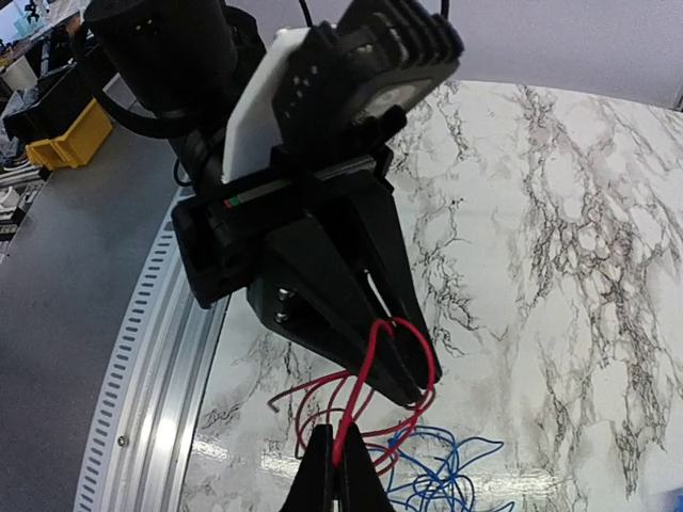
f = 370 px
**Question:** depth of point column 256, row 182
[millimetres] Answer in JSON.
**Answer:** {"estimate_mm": 135}

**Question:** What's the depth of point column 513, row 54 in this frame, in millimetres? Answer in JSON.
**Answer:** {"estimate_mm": 499}

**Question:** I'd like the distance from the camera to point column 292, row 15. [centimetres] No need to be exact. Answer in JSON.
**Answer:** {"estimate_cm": 52}

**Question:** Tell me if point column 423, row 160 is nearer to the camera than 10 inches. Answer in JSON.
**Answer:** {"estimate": false}

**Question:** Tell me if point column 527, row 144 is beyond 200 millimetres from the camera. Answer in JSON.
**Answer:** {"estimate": true}

